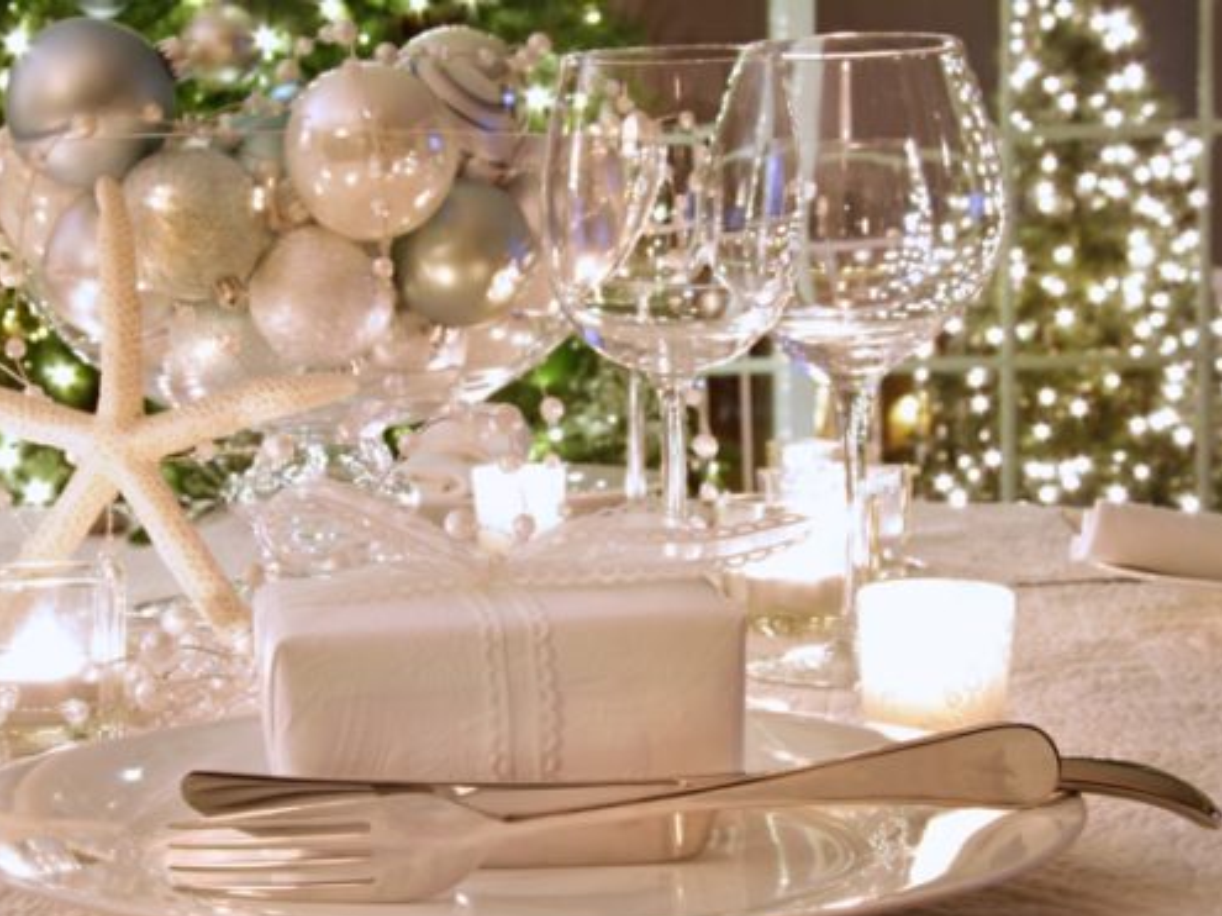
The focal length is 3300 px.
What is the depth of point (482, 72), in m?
1.208
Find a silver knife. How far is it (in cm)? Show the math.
Position in the image: (640, 791)
Endpoints: (181, 791), (1188, 783)
Apparent span = sqrt((1188 - 181)^2 + (791 - 783)^2) = 1007 px
Real span: about 23.4 cm
Distance from the camera = focal length * real span / apparent span = 3300 * 23.4 / 1007 = 76.7 cm
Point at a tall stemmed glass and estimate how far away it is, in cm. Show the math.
Position in the image: (887, 220)
Endpoints: (847, 611), (902, 38)
Apparent span = sqrt((902 - 847)^2 + (611 - 38)^2) = 576 px
Real span: about 17.6 cm
Distance from the camera = focal length * real span / apparent span = 3300 * 17.6 / 576 = 100.8 cm
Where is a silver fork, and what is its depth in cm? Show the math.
Position in the image: (462, 835)
Endpoints: (166, 857), (1196, 791)
Apparent span = sqrt((1196 - 166)^2 + (857 - 791)^2) = 1032 px
Real span: about 23.4 cm
Distance from the camera = focal length * real span / apparent span = 3300 * 23.4 / 1032 = 74.8 cm
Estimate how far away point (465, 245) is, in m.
1.168
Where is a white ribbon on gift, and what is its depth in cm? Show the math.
Position in the image: (534, 561)
Endpoints: (257, 537), (791, 541)
Apparent span = sqrt((791 - 257)^2 + (541 - 537)^2) = 534 px
Real span: about 14.2 cm
Distance from the camera = focal length * real span / apparent span = 3300 * 14.2 / 534 = 87.8 cm
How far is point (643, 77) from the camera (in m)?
1.025
